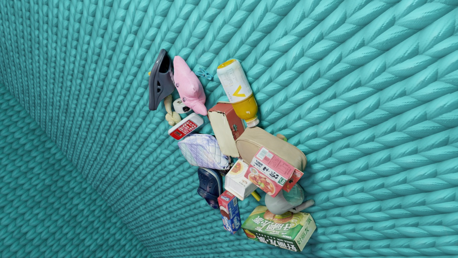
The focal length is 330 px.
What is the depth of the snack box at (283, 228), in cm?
111.3
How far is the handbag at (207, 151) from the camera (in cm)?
117.4
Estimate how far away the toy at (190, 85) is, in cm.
98.8
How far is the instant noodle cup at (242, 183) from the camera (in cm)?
104.9
